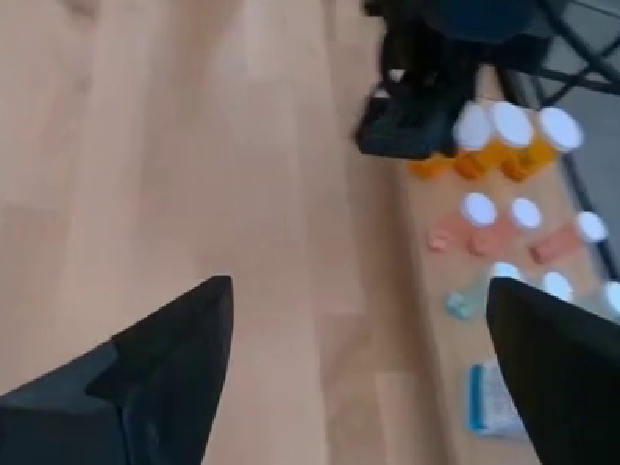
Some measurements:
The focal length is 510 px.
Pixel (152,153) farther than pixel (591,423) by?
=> ~13.7 inches
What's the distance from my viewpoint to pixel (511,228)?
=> ~16.1 inches
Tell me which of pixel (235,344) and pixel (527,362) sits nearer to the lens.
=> Pixel (527,362)
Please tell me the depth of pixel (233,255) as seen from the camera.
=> ~16.2 inches
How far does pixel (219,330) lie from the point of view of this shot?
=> ~4.0 inches
